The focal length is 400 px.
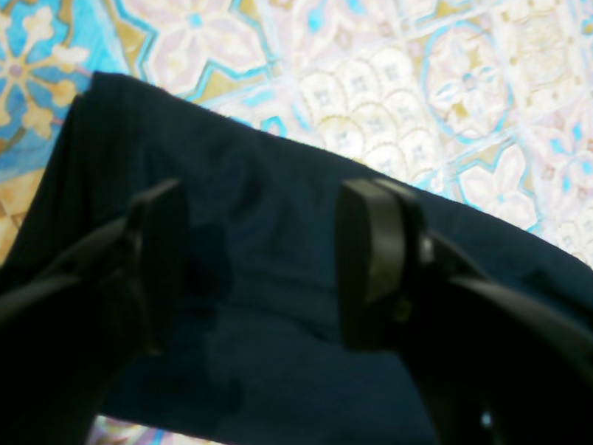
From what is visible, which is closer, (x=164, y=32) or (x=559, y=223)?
(x=164, y=32)

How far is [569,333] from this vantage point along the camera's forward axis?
0.06 metres

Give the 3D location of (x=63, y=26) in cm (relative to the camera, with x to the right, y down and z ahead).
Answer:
(-11.1, -9.3, 18.5)

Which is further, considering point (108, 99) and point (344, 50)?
point (344, 50)

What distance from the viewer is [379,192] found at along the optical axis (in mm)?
95

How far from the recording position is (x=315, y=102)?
24.5 centimetres

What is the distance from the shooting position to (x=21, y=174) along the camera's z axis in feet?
0.58

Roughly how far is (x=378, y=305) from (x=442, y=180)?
0.721 ft

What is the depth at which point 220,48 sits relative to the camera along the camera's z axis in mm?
220

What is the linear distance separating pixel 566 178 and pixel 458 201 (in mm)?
126

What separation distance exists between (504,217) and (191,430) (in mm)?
266

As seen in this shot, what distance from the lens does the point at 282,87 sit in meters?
0.24

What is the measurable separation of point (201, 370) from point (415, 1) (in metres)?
0.27

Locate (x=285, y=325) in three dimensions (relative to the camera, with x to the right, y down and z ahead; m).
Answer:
(-0.006, 0.058, 0.224)

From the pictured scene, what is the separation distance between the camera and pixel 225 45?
221 mm

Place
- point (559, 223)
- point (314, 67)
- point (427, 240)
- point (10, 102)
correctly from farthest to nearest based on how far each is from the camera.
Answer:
point (559, 223), point (314, 67), point (10, 102), point (427, 240)

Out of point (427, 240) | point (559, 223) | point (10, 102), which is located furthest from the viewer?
point (559, 223)

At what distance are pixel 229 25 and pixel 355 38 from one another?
8.3cm

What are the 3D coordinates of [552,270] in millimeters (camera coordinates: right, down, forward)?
(181, 34, 292)

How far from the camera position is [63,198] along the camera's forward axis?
0.582 feet

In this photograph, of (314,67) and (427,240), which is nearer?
(427,240)

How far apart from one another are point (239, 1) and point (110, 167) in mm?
124

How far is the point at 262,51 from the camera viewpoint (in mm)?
230
